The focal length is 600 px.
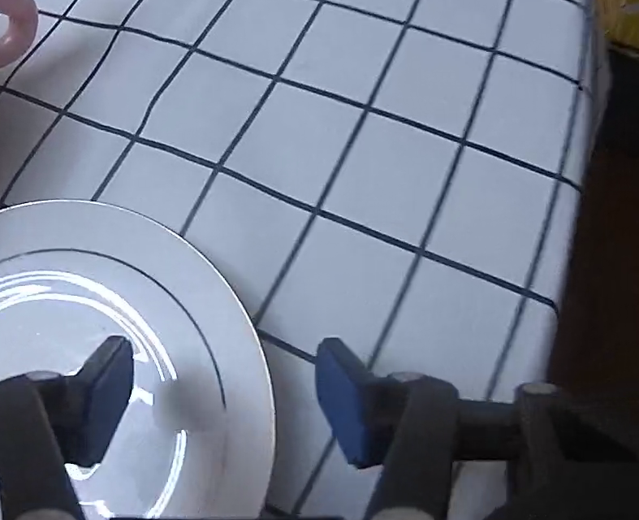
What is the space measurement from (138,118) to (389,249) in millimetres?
111

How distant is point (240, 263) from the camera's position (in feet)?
0.67

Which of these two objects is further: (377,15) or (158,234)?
(377,15)

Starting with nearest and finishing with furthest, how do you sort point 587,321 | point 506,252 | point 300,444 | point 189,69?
point 300,444 < point 506,252 < point 189,69 < point 587,321

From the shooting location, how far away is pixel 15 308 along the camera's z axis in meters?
0.20

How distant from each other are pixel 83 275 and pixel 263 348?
2.73 inches

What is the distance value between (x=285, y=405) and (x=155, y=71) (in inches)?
5.75

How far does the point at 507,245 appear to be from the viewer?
0.666ft

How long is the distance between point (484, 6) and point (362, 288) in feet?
0.46

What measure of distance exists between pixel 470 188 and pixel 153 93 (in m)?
0.13

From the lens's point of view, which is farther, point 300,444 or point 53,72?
point 53,72

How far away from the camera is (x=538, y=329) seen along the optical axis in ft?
0.63

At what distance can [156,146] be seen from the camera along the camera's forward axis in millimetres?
223

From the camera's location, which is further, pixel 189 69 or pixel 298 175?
pixel 189 69

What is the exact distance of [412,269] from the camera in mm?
201

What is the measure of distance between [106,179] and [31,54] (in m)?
0.09

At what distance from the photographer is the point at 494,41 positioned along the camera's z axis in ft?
0.78

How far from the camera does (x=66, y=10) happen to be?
0.839 ft

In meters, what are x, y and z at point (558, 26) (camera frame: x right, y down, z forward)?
(0.109, -0.100, 0.240)

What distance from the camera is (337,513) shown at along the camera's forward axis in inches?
6.78

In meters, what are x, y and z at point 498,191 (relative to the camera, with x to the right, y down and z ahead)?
(0.065, -0.024, 0.211)

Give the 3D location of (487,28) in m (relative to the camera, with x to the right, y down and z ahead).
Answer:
(0.075, -0.097, 0.240)

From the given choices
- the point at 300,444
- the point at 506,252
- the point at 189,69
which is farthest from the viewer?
the point at 189,69
